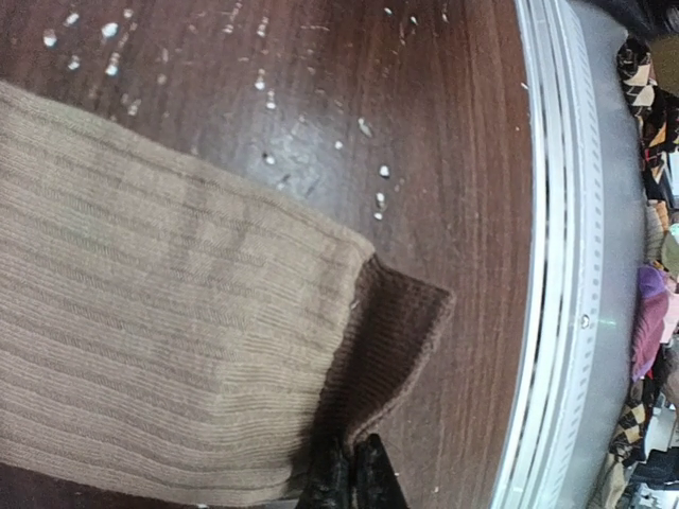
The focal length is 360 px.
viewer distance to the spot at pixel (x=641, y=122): 37.8 cm
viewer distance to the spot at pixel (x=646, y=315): 34.2 cm
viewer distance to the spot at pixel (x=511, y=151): 15.3 cm
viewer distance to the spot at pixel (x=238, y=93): 7.9 cm
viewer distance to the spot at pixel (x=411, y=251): 11.4 cm
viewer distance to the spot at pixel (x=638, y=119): 37.8 cm
